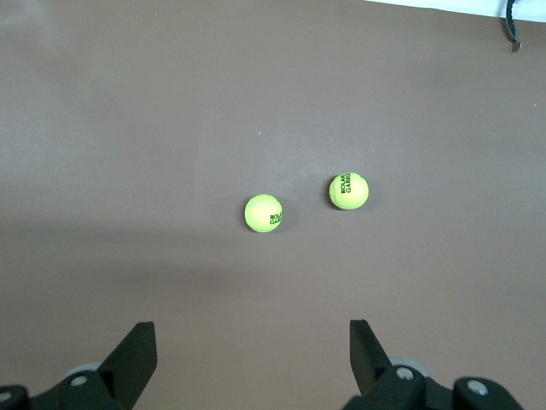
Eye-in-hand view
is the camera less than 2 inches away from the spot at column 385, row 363 no
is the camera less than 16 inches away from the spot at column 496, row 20 no
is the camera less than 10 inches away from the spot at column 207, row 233 no
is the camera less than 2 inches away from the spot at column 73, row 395 no
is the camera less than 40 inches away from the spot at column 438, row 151 yes
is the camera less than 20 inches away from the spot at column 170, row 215 no
